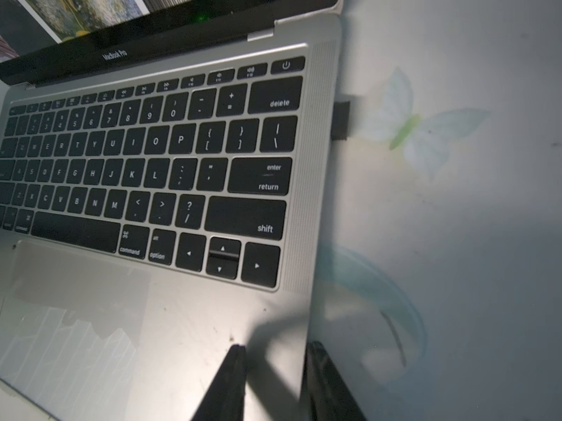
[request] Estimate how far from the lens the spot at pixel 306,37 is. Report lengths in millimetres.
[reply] about 121 mm
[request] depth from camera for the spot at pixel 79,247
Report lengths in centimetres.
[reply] about 14.7 cm
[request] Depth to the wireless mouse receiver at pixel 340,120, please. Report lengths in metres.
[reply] about 0.111 m
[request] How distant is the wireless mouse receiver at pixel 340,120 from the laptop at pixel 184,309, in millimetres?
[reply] about 114 mm
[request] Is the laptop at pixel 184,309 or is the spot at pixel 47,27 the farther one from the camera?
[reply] the spot at pixel 47,27
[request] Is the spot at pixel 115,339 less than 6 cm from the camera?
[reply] no
